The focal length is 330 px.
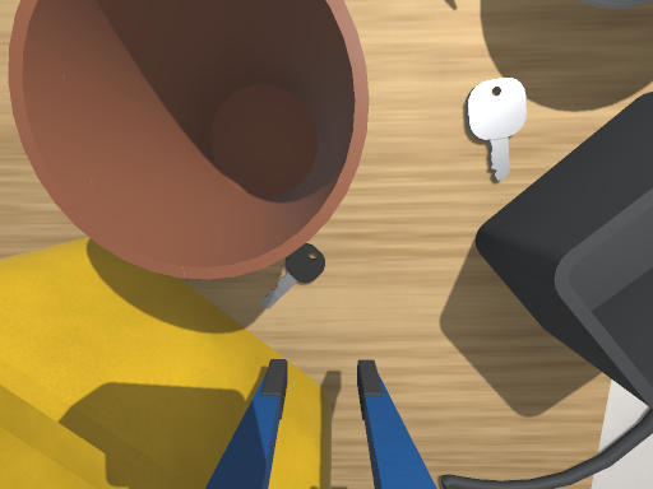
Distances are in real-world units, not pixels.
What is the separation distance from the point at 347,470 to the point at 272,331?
95 mm

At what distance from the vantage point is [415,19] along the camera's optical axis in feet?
0.452

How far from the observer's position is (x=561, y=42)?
13.9 centimetres

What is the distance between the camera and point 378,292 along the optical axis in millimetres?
164

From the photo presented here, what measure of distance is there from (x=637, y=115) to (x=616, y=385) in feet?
0.448

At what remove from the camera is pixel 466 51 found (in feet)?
0.459

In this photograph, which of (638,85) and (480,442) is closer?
(638,85)

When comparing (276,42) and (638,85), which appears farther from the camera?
(638,85)

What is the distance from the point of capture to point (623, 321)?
14.5 centimetres

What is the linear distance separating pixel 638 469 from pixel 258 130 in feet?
0.902

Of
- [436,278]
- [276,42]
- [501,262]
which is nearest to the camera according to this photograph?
[276,42]

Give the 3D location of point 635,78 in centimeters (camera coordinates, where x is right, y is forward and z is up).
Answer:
(13.4, 14.1, 7.2)

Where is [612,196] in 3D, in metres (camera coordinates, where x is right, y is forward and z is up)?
(0.091, 0.104, 0.015)

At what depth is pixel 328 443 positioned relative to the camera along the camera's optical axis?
0.488 ft

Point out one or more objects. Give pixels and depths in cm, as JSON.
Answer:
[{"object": "key", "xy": [297, 271], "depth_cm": 15.9}, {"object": "cup", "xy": [191, 124], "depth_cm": 13.1}, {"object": "bin", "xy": [134, 380], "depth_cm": 10.3}]

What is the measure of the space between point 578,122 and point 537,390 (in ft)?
0.444

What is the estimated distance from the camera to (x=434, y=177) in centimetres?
15.1

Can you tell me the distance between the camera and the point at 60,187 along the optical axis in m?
0.075
